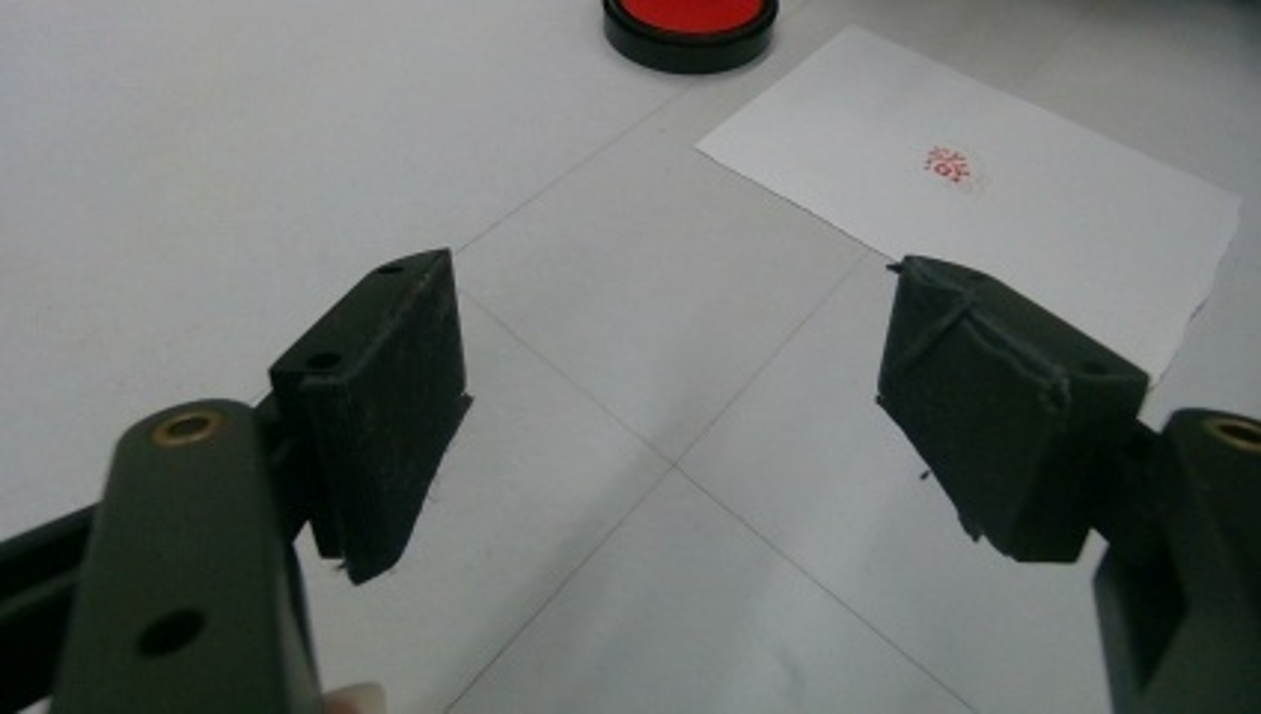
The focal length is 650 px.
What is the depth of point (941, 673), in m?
0.134
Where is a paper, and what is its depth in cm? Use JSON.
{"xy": [982, 191], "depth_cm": 21.3}
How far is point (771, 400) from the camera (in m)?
0.169
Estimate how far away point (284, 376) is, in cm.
7.4
